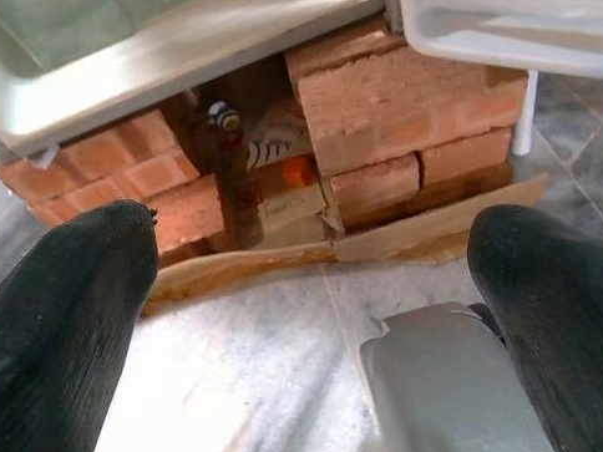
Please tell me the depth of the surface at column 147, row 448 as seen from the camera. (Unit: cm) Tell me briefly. 56.4cm, roughly.
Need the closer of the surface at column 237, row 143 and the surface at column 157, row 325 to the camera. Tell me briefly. The surface at column 157, row 325, I think.
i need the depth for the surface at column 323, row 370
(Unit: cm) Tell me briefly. Roughly 56.7cm from the viewpoint.
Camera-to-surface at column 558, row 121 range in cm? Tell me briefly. The depth is 65.1cm.
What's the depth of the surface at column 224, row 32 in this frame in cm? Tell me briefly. 50.3cm from the camera.
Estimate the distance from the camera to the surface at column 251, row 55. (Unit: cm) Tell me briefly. Estimated at 50.5cm.
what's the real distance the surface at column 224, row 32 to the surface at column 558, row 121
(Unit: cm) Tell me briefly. Best guess: 43.5cm.
